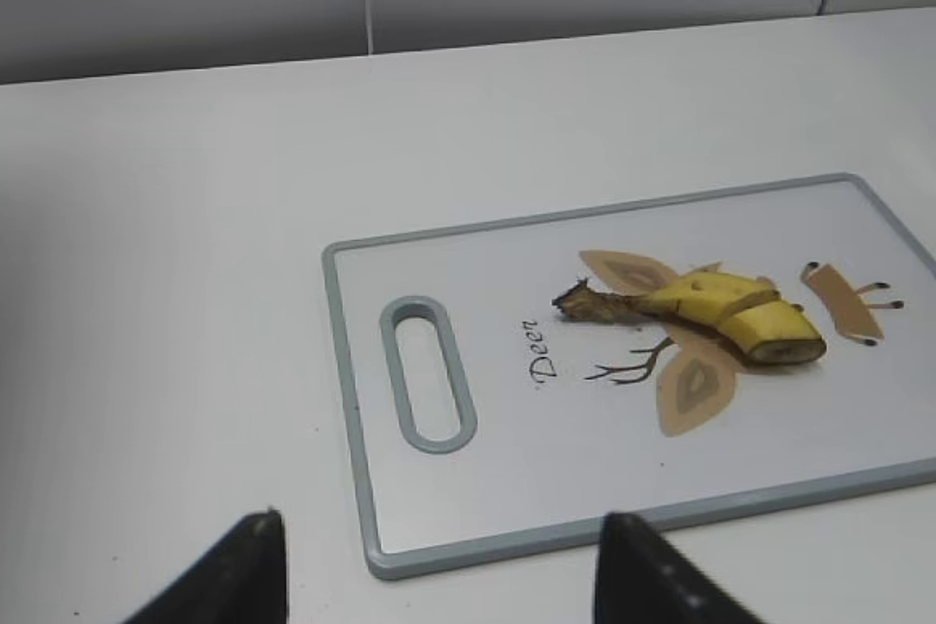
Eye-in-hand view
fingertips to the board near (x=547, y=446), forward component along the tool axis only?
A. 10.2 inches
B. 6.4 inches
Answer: A. 10.2 inches
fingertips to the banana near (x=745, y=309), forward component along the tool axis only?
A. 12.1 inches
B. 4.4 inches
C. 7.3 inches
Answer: A. 12.1 inches
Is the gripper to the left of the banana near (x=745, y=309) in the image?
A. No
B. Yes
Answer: B. Yes
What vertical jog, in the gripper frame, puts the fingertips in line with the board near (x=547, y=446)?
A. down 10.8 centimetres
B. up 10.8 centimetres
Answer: A. down 10.8 centimetres
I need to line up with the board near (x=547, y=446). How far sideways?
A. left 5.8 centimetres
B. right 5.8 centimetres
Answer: B. right 5.8 centimetres
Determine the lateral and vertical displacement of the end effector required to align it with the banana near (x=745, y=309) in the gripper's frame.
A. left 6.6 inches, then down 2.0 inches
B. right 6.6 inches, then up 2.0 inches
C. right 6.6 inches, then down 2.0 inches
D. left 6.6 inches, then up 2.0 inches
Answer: C. right 6.6 inches, then down 2.0 inches
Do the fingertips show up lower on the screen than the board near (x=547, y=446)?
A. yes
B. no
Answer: A. yes
